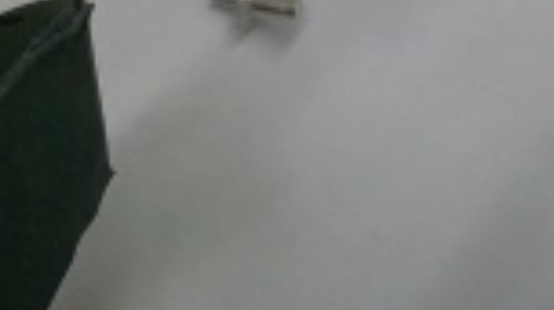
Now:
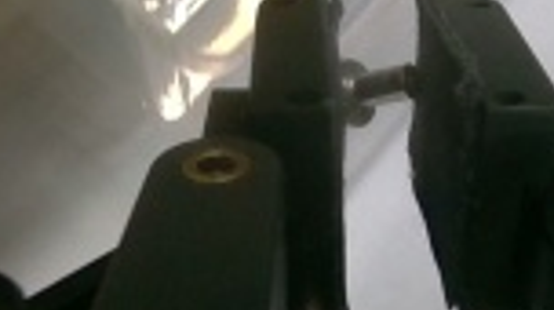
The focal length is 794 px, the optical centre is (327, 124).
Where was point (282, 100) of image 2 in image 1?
on the gripper
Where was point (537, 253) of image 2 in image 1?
on the gripper
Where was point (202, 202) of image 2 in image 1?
on the gripper
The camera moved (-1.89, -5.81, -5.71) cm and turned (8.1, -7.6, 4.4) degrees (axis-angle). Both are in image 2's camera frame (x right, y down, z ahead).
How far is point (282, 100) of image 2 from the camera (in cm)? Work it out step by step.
In image 1: it moves with the camera, so can't triangulate
Estimated depth: about 9.2 cm
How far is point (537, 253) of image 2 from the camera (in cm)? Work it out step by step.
In image 1: it moves with the camera, so can't triangulate
Estimated depth: about 8.9 cm
